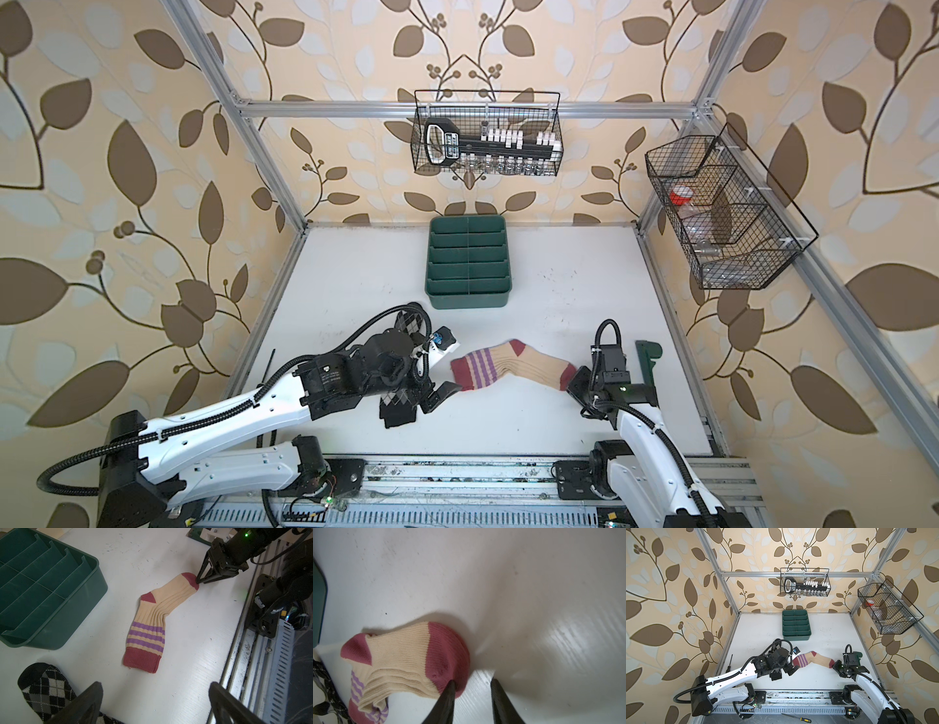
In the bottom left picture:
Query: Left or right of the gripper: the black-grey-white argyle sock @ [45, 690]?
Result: left
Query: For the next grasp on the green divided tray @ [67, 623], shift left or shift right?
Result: left
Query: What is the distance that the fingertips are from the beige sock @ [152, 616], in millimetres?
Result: 223 mm
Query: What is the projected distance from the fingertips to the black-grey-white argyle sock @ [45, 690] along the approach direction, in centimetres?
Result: 9.1 cm
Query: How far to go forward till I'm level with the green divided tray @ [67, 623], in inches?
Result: 6.9 in
